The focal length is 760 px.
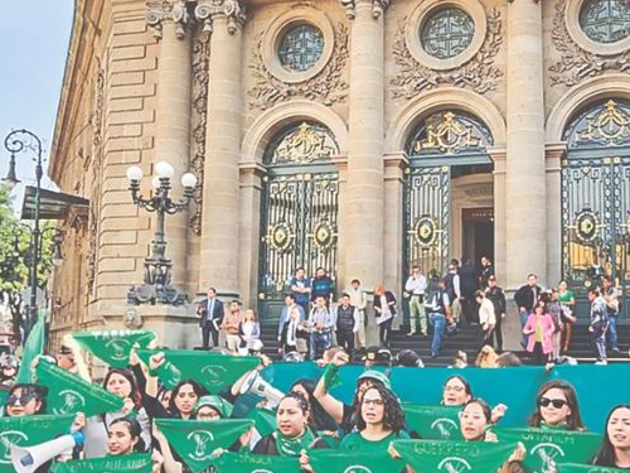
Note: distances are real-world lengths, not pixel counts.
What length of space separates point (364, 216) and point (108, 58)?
9900 millimetres

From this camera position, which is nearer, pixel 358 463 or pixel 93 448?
pixel 358 463

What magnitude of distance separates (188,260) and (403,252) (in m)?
5.90

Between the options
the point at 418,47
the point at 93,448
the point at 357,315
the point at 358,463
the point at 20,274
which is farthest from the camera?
the point at 20,274

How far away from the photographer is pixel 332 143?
70.0ft

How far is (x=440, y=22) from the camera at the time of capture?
68.0 ft

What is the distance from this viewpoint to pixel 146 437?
7078 mm

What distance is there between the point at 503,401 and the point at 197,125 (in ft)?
52.7

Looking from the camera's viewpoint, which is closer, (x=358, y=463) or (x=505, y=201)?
(x=358, y=463)

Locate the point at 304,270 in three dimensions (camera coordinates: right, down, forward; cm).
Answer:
(-22, 95, 2089)

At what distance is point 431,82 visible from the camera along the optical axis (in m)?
20.3

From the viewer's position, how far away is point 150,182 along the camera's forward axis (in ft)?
73.5

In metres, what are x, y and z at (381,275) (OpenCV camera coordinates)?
(1.75, 1.03, 19.57)

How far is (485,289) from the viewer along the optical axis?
54.6 ft

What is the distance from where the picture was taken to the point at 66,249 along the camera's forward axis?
37.4 meters

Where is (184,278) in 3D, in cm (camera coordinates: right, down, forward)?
(-341, 117, 2127)

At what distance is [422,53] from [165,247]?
27.9 ft

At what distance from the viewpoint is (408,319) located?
1852 centimetres

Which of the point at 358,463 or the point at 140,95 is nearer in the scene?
the point at 358,463

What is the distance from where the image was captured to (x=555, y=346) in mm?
14003

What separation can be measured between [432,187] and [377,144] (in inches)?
72.4

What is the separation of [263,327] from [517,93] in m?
8.96

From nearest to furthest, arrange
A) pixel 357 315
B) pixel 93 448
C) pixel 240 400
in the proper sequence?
pixel 93 448
pixel 240 400
pixel 357 315
